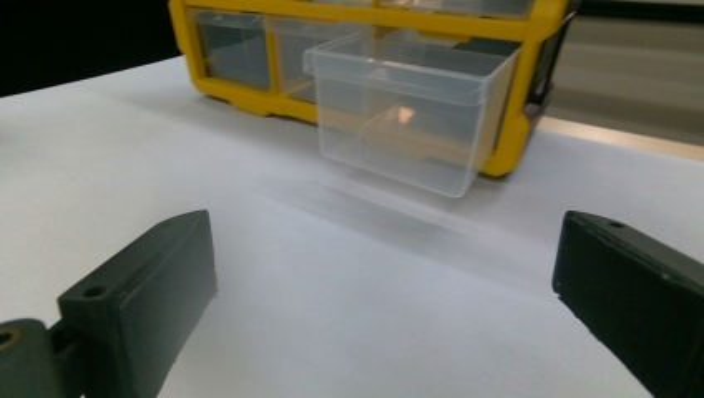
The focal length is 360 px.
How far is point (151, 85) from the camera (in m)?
0.50
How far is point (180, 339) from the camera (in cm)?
7.5
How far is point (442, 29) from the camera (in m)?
0.26
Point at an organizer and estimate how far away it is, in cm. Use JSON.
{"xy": [424, 105], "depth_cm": 21.0}
